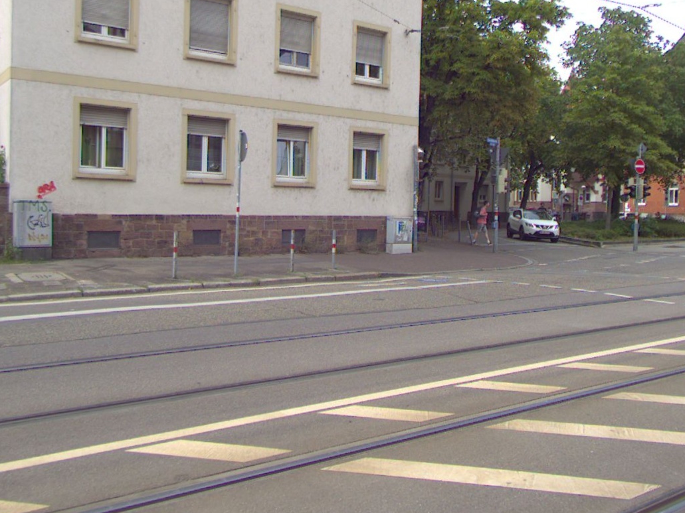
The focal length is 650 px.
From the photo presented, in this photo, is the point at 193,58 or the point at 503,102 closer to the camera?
the point at 193,58

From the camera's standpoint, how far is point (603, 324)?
8.67 meters

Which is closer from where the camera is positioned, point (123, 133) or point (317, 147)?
point (123, 133)

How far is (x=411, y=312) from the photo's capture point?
916 centimetres

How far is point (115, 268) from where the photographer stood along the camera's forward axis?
12405 millimetres

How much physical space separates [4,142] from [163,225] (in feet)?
13.3

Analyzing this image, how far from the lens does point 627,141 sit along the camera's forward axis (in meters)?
35.0

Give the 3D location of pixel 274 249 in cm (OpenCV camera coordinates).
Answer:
(-185, -17, 1728)

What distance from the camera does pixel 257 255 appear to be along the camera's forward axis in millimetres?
15990

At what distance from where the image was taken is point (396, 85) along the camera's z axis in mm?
20266

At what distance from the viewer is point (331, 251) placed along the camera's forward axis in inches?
614

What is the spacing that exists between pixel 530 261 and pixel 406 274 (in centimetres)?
606

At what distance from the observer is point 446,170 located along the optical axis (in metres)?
57.5

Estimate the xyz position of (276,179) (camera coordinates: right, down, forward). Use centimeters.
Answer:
(-183, -204, 1778)

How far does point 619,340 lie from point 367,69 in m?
16.9

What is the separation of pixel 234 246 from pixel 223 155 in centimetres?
390

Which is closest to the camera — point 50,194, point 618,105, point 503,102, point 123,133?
point 50,194

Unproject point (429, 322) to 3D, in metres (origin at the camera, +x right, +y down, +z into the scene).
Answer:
(1.06, 0.78, 8.28)

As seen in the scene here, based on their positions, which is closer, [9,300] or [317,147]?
[9,300]

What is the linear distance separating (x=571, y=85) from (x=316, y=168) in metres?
24.9

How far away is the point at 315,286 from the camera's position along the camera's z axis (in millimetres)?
11509

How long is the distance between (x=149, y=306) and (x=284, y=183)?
31.9 ft

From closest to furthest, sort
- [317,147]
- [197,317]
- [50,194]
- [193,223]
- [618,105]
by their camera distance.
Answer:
[197,317] < [50,194] < [193,223] < [317,147] < [618,105]
